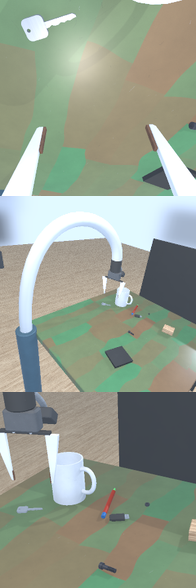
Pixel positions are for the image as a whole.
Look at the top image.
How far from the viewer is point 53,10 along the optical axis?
169 millimetres

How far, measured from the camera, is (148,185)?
44.1 centimetres

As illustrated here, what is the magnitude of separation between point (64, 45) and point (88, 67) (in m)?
0.041

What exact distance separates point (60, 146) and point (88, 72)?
0.552 ft

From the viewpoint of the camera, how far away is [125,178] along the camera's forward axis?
412 mm

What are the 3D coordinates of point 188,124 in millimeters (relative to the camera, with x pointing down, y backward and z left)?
(45, -301, -148)

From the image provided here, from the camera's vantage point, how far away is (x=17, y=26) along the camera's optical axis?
6.86 inches

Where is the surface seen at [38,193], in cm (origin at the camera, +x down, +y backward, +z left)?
(25.5, -44.2, 15.9)

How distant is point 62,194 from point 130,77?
0.387 m

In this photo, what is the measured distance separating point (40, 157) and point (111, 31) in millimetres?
273

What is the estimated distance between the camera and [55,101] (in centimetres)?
24.5

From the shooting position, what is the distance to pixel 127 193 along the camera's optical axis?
1.528 ft

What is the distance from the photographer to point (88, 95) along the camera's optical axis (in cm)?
24.3

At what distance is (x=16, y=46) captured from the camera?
0.617 ft
